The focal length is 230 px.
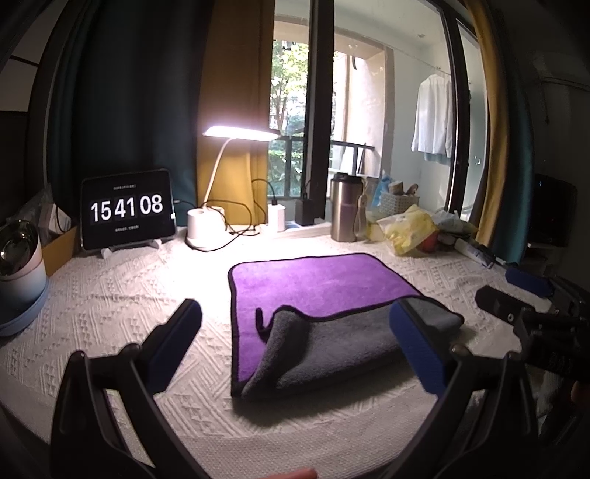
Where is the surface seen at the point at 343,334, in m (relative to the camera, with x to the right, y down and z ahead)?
(0.059, 0.113, 0.247)

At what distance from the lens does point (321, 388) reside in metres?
0.18

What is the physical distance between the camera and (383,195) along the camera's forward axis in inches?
25.94

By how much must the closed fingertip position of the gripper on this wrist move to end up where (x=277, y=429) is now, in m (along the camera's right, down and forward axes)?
(-0.013, 0.125, 0.008)

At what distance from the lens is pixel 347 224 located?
0.54m

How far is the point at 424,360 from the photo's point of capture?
7.0cm

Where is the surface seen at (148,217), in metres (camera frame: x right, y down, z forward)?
(-0.343, -0.049, 0.457)

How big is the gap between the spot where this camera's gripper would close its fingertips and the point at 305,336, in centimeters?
12.7

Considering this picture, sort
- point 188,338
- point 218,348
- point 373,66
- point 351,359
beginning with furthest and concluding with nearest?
point 373,66
point 218,348
point 351,359
point 188,338

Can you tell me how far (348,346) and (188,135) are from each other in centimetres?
55.2

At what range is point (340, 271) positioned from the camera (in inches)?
16.06

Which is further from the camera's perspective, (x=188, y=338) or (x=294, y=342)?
(x=294, y=342)

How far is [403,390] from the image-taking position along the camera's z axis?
171 millimetres

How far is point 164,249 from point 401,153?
8.376 ft

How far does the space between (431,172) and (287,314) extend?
8.845 ft

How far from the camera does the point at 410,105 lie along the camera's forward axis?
1996 millimetres

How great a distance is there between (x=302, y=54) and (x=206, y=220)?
8.813 ft

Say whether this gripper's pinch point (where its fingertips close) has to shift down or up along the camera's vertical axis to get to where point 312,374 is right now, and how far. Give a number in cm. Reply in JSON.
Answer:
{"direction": "down", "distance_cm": 8.8}

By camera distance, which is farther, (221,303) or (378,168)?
(378,168)

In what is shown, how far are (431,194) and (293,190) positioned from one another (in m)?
1.61

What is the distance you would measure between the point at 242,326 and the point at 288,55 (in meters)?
2.92

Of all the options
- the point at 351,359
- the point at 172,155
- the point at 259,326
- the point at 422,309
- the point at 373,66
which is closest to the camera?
the point at 351,359

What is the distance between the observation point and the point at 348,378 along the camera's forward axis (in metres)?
0.19

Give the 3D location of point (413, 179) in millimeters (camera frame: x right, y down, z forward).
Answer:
(1453, -704, 2381)

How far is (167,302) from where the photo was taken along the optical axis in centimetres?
28.6

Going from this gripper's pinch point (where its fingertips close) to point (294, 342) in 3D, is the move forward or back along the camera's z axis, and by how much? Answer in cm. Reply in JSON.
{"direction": "forward", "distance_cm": 7.9}

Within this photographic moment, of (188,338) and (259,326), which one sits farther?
(259,326)
